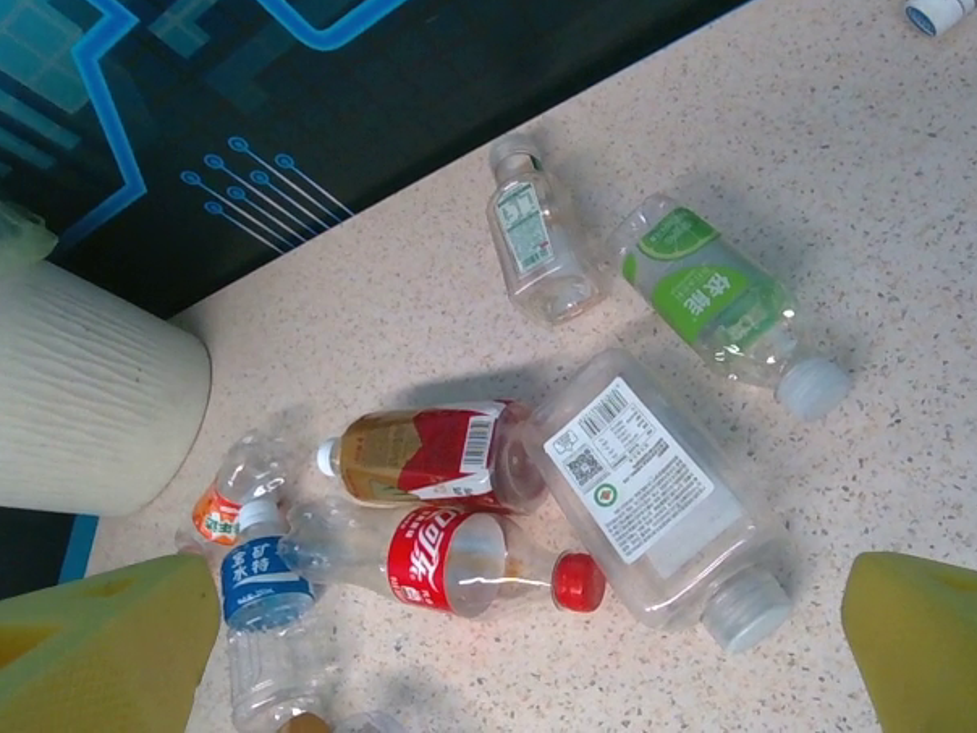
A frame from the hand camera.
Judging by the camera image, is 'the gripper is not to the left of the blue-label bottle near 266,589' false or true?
true
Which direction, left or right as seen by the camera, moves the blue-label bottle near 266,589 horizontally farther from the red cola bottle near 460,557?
left
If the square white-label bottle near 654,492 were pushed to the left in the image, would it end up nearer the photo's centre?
yes
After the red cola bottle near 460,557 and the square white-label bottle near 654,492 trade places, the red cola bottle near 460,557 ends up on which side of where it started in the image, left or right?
right
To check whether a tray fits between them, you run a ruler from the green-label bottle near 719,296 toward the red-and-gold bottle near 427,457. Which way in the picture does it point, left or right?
left
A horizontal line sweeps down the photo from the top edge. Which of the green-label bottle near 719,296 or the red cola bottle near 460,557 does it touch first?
the green-label bottle
